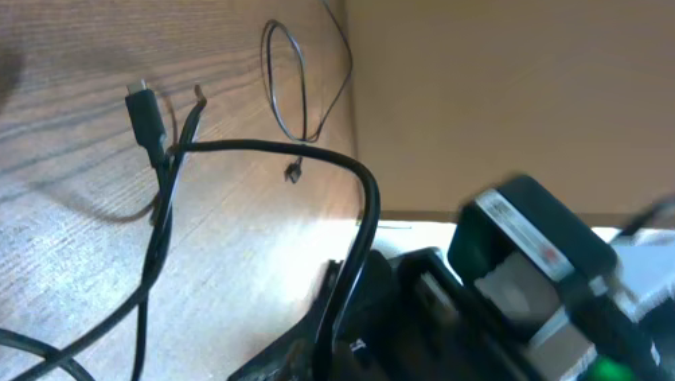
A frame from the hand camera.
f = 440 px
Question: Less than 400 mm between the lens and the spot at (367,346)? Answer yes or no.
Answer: Yes.

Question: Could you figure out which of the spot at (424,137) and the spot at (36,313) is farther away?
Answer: spot at (424,137)

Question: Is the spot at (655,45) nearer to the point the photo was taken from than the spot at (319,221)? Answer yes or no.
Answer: No.

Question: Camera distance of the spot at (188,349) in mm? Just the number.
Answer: 278

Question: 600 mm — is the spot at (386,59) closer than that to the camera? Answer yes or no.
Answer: No.

